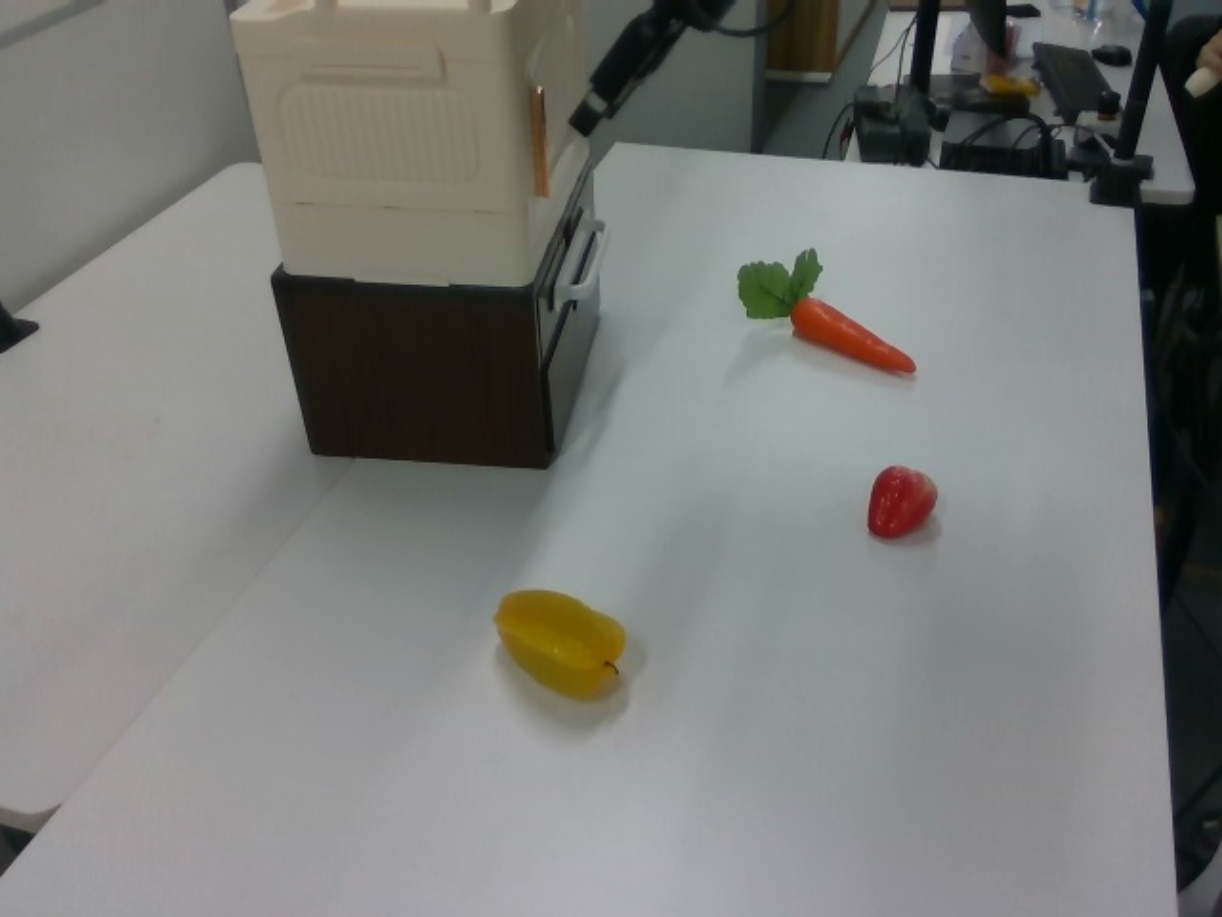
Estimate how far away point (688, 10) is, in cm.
92.1
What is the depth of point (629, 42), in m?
0.911
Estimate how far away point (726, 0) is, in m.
0.925
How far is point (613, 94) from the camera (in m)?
0.932
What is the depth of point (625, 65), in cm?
91.9
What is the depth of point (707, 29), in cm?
94.1
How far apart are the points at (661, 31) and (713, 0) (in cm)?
4.6
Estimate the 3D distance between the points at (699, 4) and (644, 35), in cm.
5.4
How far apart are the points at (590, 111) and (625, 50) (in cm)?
6.2
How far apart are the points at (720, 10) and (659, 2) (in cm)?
5.0
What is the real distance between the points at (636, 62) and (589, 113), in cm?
6.6
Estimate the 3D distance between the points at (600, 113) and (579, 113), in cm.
1.8
